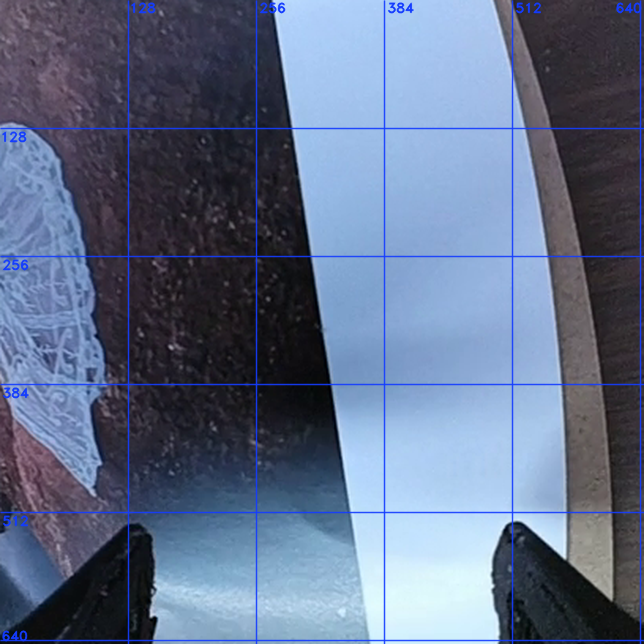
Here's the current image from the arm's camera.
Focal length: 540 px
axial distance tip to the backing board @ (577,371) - 22mm
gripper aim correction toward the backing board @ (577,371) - 53mm to the right / 27mm up
